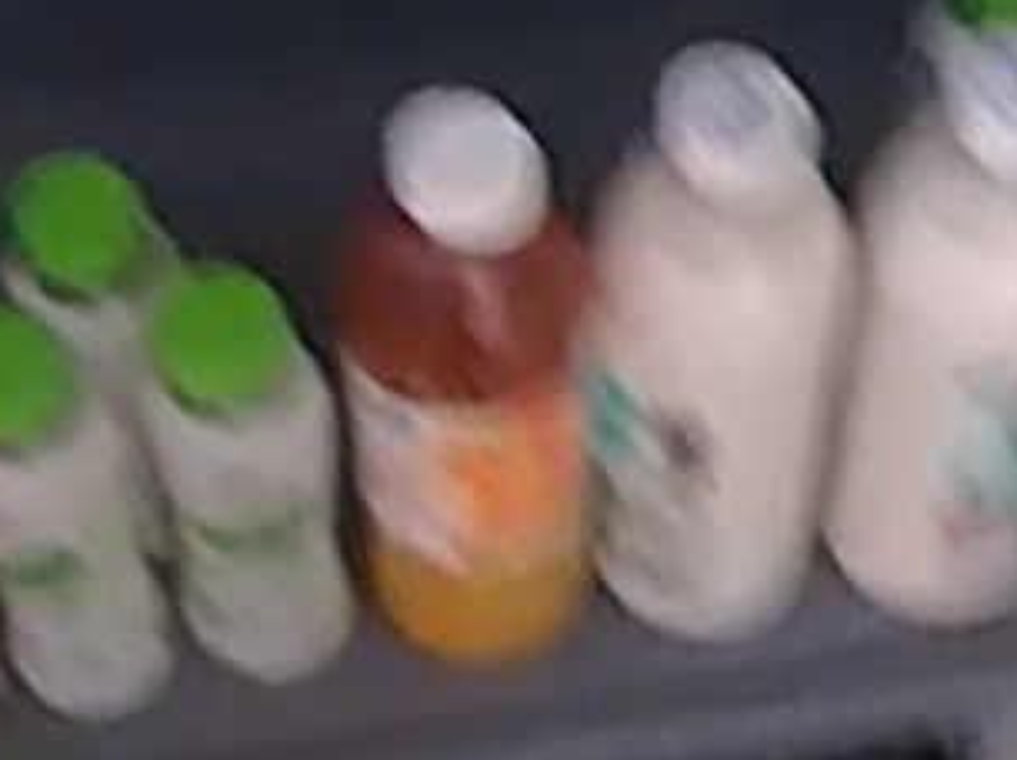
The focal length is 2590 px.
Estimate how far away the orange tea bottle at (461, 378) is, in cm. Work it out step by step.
Endpoints: (465, 85), (461, 666)
Actual span ≈ 19.3 cm
Span in pixels = sqrt((465 - 461)^2 + (666 - 85)^2) = 581 px
Depth = focal length * actual span / span in pixels = 2590 * 19.3 / 581 = 86.0 cm
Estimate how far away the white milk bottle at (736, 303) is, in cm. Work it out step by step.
Endpoints: (740, 43), (695, 642)
Actual span ≈ 20.0 cm
Span in pixels = sqrt((740 - 695)^2 + (642 - 43)^2) = 601 px
Depth = focal length * actual span / span in pixels = 2590 * 20.0 / 601 = 86.2 cm
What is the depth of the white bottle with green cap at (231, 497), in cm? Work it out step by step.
Endpoints: (202, 261), (294, 682)
Actual span ≈ 15.0 cm
Span in pixels = sqrt((294 - 202)^2 + (682 - 261)^2) = 431 px
Depth = focal length * actual span / span in pixels = 2590 * 15.0 / 431 = 90.1 cm
